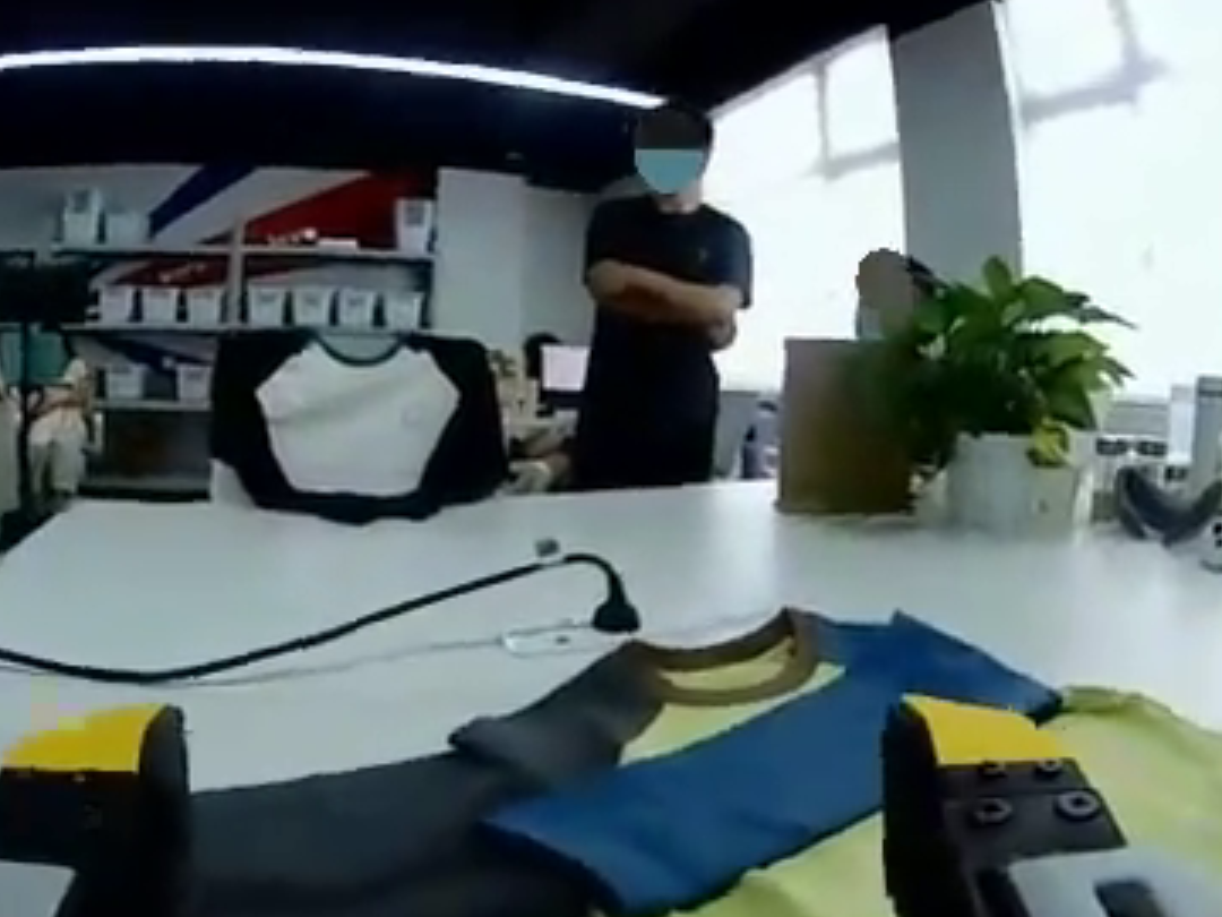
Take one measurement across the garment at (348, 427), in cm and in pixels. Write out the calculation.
Real size ≈ 46.0 cm
Endpoints: (210, 421), (502, 434)
Apparent size = √((502 − 210)² + (434 − 421)²) = 292 px
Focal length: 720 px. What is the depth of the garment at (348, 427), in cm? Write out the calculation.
Depth = focal length × real size / apparent size = 720 × 46.0 / 292 = 113.4 cm
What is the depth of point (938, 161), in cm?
261.1
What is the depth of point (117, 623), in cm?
44.4
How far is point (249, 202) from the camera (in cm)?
493.3
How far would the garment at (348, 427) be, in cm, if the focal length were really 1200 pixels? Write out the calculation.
Depth = focal length × real size / apparent size = 1200 × 46.0 / 292 = 189.0 cm
